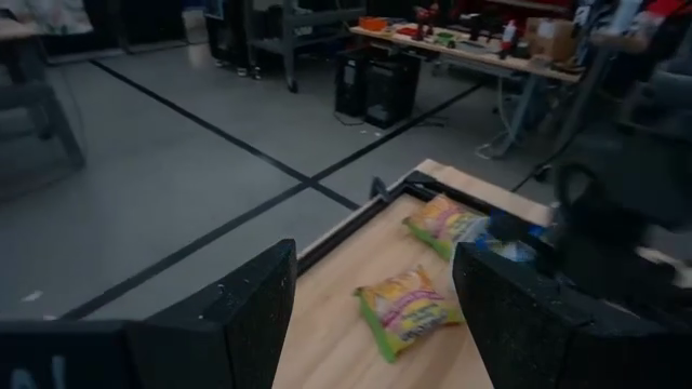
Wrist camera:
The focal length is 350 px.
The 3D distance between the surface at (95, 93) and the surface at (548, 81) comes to 4.15 meters.
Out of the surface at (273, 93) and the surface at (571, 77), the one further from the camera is the surface at (273, 93).
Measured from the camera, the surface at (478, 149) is 2.99 meters away.
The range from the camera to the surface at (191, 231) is 1.90 meters.
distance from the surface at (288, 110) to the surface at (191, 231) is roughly 1.82 meters
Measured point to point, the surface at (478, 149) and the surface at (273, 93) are 2.16 meters apart.
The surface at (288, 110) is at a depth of 3.38 meters.
